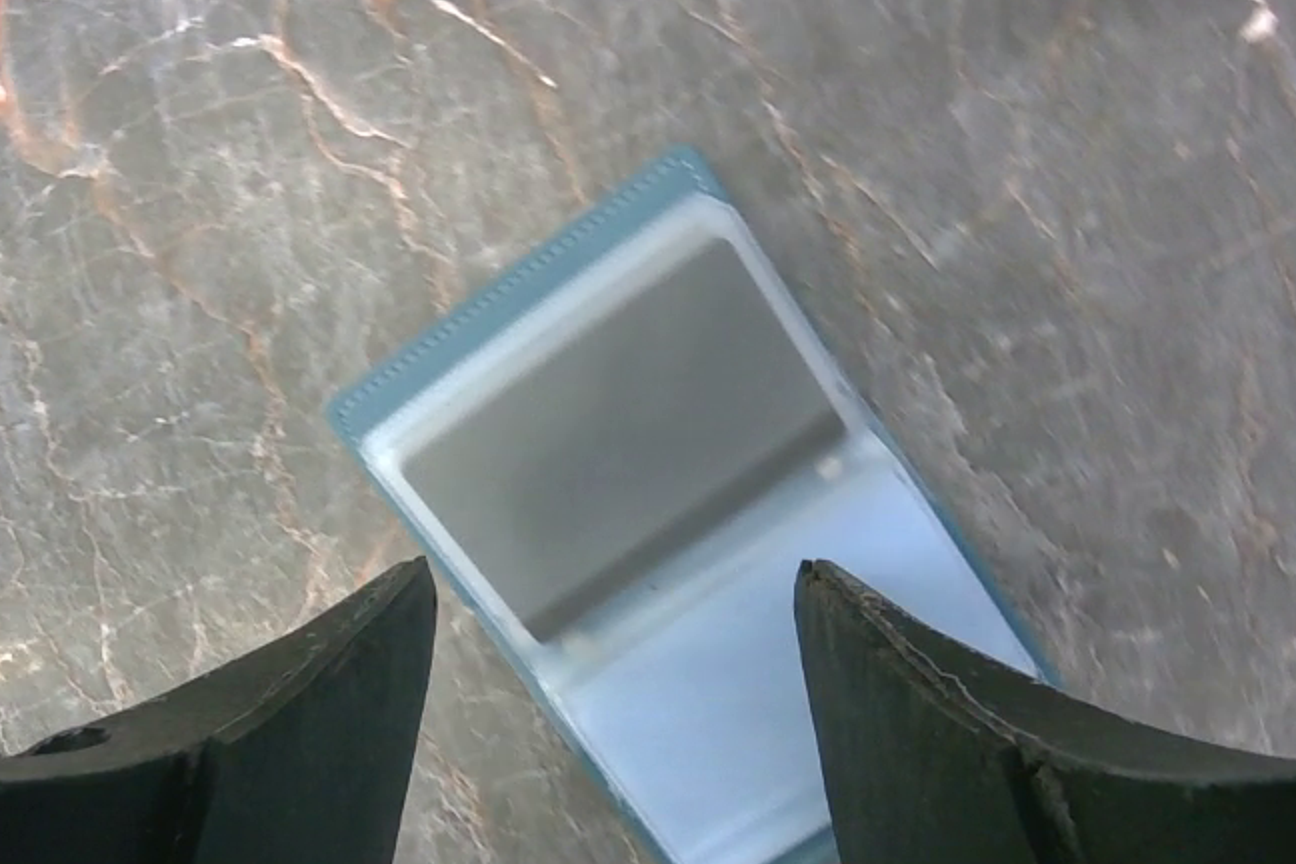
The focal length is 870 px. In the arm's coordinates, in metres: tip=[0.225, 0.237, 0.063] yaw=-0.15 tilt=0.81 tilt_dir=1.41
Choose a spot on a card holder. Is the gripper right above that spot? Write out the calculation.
Card holder: pixel (617, 439)
Where the gripper would land: (611, 540)
Gap right in the image ≈ 0.002 m
Gap up in the image ≈ 0.023 m
Image right, in the arm's axes = (cos(yaw), sin(yaw)) = (cos(-0.15), sin(-0.15)) = (0.989, -0.149)
Image up, in the arm's axes = (-sin(yaw), cos(yaw)) = (0.149, 0.989)
Move = gap right × image right + gap up × image up = 0.002 × (0.989, -0.149) + 0.023 × (0.149, 0.989) = (0.005, 0.022) m
Goal = tip + move = (0.225, 0.237) + (0.005, 0.022) = (0.230, 0.259) m
Length of the move = √(0.005² + 0.022²) = 0.023 m
Lined up (within 0.02 m)? 0.023 ≥ 0.02, so no
